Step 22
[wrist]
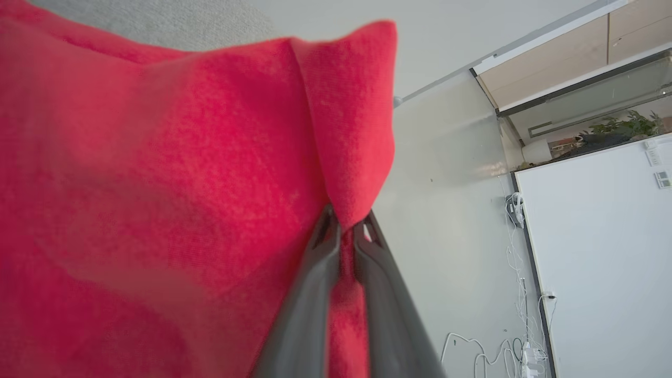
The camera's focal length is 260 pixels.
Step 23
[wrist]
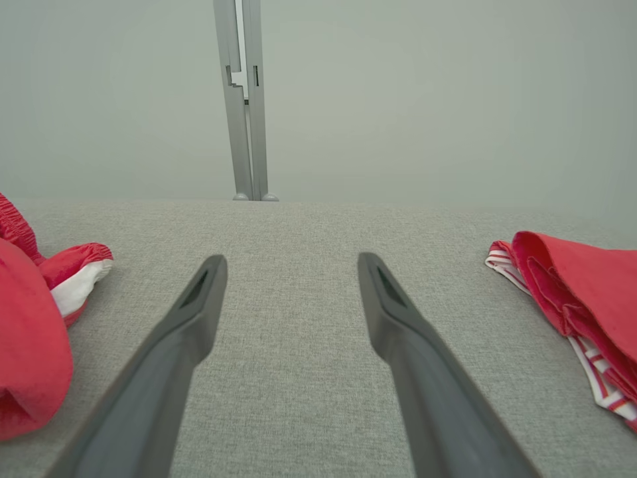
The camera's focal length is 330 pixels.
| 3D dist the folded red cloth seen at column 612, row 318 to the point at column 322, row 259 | 20.7 cm |
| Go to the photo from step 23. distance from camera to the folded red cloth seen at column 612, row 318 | 22.9 cm |
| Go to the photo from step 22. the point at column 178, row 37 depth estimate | 18.7 cm |
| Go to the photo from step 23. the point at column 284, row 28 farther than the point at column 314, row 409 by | 37.0 cm |
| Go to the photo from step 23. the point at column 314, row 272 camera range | 29.5 cm |
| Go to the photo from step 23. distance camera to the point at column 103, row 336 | 22.0 cm |
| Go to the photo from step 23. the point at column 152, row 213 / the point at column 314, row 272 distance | 22.6 cm |
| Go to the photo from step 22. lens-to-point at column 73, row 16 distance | 13.9 cm |
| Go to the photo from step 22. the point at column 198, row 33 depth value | 20.1 cm |
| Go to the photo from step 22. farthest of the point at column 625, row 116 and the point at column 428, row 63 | the point at column 625, row 116 |
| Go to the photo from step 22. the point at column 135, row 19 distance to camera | 16.6 cm |
